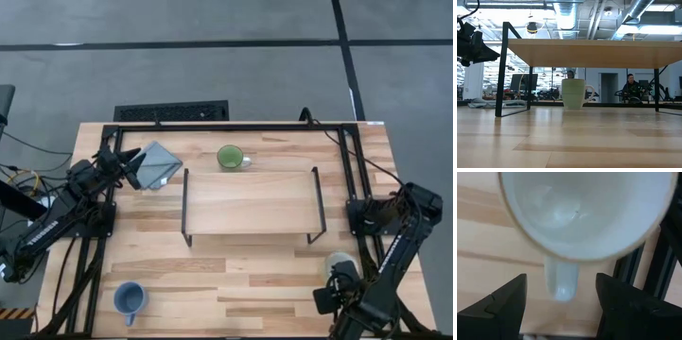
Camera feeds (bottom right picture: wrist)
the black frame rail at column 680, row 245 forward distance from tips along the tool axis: 0.04 m
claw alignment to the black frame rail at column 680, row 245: right: 0.11 m, up: 0.01 m
